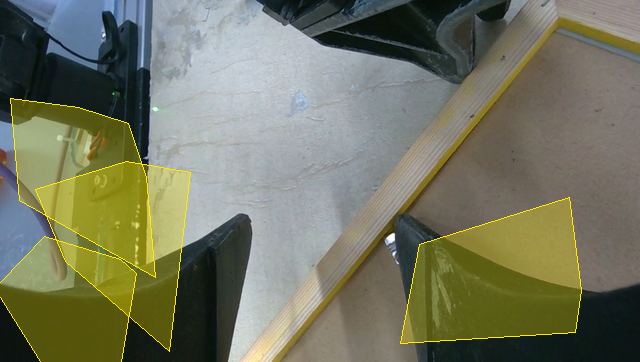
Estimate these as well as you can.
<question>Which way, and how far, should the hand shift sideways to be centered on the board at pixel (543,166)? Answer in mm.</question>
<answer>right by 86</answer>
